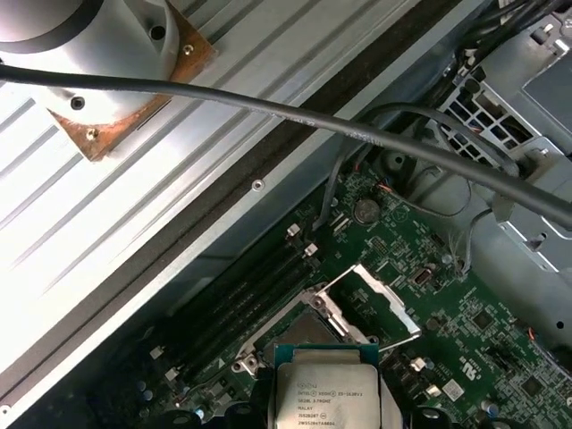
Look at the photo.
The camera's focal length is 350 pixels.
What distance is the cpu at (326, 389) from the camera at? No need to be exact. Approx. 14 centimeters
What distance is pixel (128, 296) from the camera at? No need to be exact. Approx. 14 centimeters
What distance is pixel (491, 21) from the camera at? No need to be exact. Approx. 21 centimeters
